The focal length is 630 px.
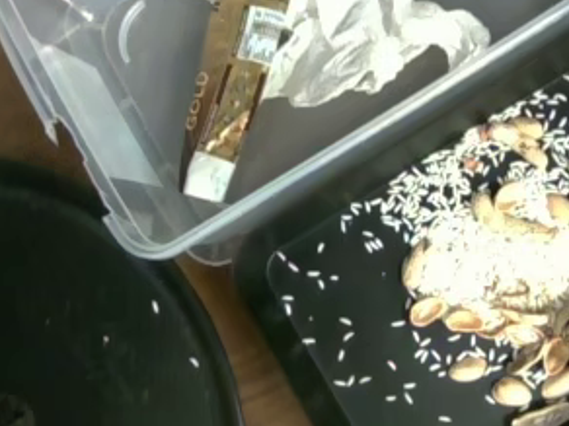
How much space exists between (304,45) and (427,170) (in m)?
0.10

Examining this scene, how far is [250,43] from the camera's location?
0.34m

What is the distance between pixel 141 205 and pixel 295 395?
14.2 cm

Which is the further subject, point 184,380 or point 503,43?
point 184,380

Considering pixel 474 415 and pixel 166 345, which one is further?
pixel 166 345

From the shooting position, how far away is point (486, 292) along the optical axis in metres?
0.34

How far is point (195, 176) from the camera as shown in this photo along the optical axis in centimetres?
33.6

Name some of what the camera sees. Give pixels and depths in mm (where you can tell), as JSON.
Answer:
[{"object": "clear tub", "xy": [82, 26]}, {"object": "food scraps", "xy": [550, 298], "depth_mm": 327}]

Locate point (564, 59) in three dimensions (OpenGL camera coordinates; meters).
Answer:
(0.154, 0.085, -0.336)

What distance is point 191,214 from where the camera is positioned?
34.7 centimetres

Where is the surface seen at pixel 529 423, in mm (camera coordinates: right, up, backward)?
(130, -111, -327)

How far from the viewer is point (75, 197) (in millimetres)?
378

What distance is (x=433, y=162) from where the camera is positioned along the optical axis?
34.9 cm

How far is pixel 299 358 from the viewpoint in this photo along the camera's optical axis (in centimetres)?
35.3

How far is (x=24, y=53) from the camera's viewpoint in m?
0.29

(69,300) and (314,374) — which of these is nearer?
(314,374)

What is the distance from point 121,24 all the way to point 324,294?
204mm

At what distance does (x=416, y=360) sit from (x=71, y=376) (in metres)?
0.20
